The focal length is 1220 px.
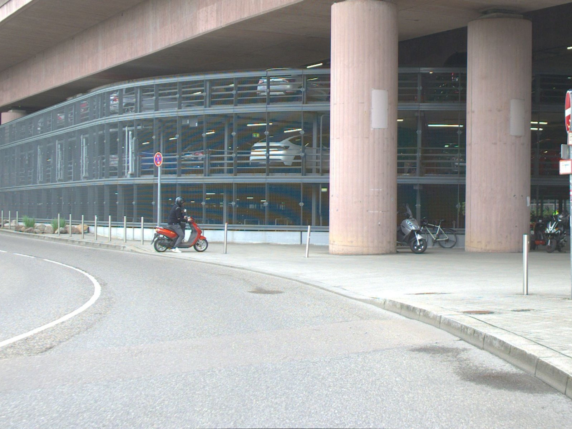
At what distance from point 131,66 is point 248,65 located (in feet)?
18.5

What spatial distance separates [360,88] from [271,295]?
1534 centimetres

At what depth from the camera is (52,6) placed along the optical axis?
55.1 meters

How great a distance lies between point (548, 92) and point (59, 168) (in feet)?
93.7

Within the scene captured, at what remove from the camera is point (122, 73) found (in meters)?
58.7

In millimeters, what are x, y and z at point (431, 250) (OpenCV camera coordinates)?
(4339, 1055, 36535)

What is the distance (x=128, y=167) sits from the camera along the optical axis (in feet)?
167

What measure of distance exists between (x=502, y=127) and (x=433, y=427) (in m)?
29.9

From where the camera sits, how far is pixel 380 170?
116 ft

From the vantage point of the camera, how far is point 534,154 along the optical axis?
3764 cm

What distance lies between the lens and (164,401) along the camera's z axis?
9168 millimetres

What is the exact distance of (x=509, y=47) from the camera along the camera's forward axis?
37446 millimetres

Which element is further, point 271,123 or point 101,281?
point 271,123

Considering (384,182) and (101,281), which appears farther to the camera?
(384,182)

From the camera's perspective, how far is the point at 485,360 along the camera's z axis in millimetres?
12031

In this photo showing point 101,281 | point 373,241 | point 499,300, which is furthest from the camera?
point 373,241

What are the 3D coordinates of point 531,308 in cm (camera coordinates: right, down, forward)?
(326, 124, 1630)

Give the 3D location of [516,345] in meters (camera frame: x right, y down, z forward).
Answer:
(2.24, 1.27, 11.94)

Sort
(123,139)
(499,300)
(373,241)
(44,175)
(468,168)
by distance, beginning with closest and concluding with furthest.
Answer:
(499,300) → (373,241) → (468,168) → (123,139) → (44,175)

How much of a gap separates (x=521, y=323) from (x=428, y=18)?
90.1ft

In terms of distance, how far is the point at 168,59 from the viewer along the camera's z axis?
173 ft

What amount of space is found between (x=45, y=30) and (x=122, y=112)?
12.0 metres

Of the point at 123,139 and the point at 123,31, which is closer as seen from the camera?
the point at 123,139
